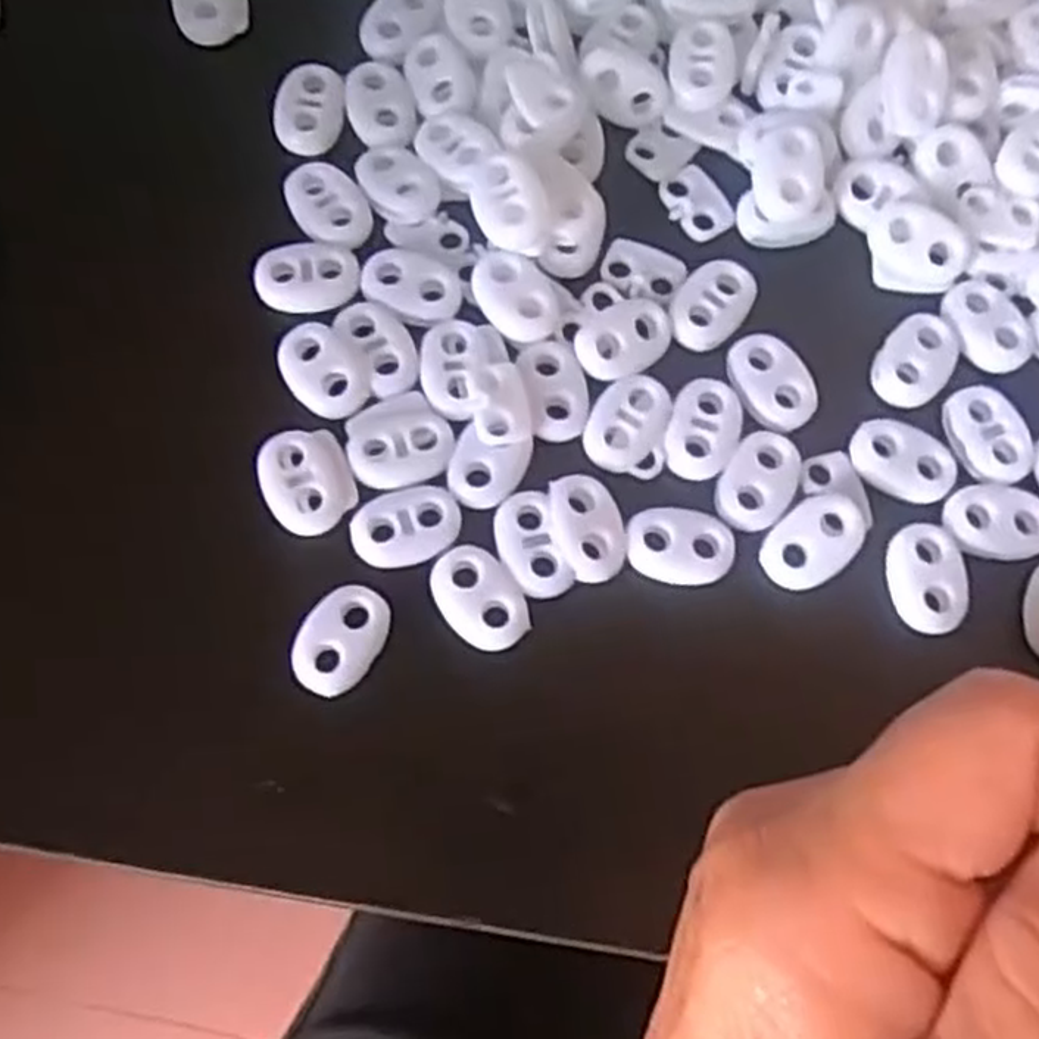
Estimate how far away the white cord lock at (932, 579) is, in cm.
22.0
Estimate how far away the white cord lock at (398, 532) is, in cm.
21.9
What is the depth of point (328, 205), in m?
0.239
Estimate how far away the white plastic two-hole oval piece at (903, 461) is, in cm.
22.6
